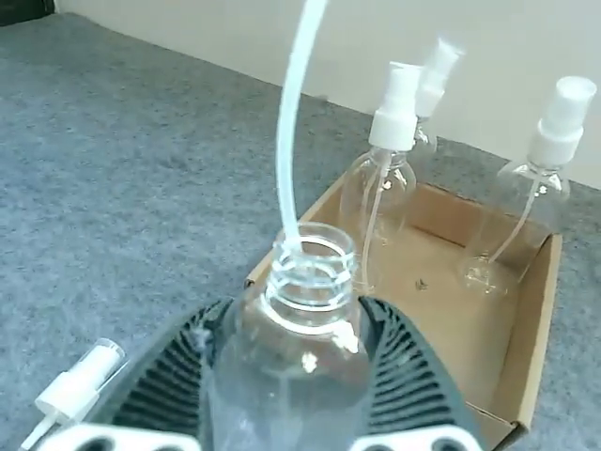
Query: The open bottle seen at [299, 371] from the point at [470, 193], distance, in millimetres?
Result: 325 millimetres
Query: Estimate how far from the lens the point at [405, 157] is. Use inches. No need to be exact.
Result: 9 inches
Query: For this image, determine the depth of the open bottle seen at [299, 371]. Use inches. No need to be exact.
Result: 4 inches
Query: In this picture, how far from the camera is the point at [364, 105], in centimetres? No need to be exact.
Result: 48 centimetres
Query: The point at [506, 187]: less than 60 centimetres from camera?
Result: Yes
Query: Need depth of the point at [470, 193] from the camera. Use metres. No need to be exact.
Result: 0.38 metres
